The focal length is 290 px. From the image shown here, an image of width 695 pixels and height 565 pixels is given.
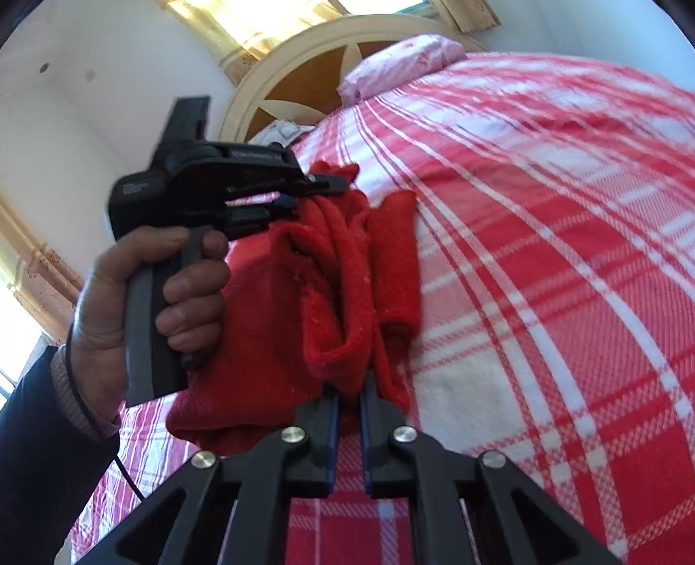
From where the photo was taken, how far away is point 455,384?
11.4cm

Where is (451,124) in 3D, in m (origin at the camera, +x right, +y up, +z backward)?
(0.152, 0.237, -0.364)

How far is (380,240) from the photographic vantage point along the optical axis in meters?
0.208

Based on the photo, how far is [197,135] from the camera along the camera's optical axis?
155 mm

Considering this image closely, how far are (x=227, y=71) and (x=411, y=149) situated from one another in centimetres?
164.6

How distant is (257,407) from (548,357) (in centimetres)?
13.8

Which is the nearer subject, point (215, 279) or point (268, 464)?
point (268, 464)

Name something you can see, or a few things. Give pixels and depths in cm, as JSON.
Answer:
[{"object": "round headboard", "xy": [307, 74], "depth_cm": 131.9}]

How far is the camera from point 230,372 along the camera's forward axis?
5.99 inches

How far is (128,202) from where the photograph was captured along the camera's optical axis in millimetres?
119

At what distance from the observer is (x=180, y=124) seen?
0.149 meters

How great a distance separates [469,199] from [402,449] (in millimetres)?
205

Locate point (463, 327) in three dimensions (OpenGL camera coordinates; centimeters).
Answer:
(5.8, -2.2, -13.4)

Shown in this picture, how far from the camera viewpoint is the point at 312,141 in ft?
3.190

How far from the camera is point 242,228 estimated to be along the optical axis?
0.746 ft

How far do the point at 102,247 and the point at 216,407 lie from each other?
1.923 meters

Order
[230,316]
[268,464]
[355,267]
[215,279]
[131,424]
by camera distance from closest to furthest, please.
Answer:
[268,464]
[355,267]
[215,279]
[230,316]
[131,424]

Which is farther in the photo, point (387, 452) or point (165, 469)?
point (165, 469)
